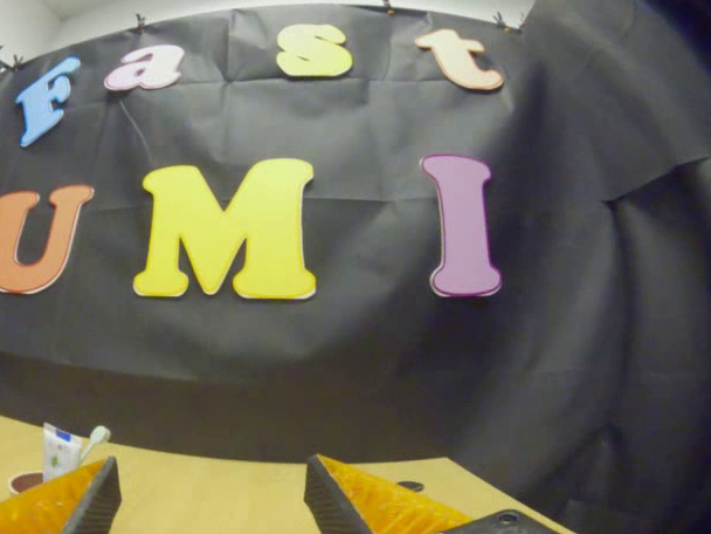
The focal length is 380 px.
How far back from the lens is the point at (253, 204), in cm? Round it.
73 centimeters.

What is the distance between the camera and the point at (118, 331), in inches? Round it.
Maybe 24 inches.

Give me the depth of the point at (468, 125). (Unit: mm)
It's 806 millimeters away.

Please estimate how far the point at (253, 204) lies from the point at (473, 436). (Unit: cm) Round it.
Around 68 centimeters, point to point.

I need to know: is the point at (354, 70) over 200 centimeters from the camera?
No

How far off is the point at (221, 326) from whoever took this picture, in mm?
Its depth is about 654 millimeters.

